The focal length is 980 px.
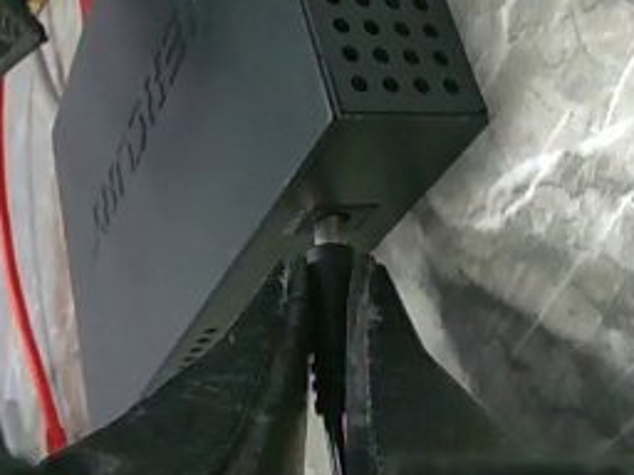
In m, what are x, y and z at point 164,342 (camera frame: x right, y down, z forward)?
(-0.028, 0.019, 0.186)

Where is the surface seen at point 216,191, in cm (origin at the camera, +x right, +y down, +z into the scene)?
(-1.6, -0.8, 16.2)

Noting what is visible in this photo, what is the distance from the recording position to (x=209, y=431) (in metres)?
0.09

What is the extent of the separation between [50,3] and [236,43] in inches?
11.22

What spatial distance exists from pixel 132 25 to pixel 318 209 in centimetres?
7.9

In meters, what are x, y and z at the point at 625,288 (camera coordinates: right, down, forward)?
(0.037, 0.006, 0.115)

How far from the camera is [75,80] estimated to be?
0.805ft

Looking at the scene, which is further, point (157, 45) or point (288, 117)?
point (157, 45)

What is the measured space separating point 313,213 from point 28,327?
352 mm

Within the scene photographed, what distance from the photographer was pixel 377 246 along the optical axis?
0.17 metres

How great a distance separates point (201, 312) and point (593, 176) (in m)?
0.08

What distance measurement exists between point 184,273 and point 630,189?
88mm

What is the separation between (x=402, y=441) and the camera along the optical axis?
82mm

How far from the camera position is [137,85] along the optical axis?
0.20 m

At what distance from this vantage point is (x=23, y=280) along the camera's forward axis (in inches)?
19.38

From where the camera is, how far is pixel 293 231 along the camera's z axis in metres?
0.15

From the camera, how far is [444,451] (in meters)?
0.08

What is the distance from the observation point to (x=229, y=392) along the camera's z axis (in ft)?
0.31

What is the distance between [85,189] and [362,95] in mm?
124
